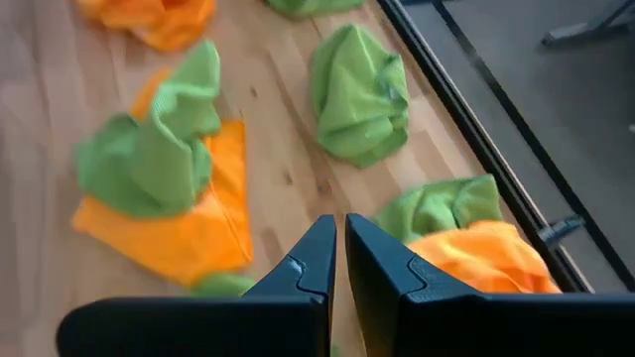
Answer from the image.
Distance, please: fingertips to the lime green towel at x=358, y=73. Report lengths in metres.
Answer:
about 0.375 metres
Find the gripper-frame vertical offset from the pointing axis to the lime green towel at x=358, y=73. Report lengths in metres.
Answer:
0.033 metres up
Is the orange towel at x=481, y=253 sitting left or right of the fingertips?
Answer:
right
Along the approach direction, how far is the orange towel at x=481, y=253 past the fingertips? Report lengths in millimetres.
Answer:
about 197 millimetres
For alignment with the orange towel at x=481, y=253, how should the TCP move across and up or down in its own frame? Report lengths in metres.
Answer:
0.167 metres right; 0.142 metres down
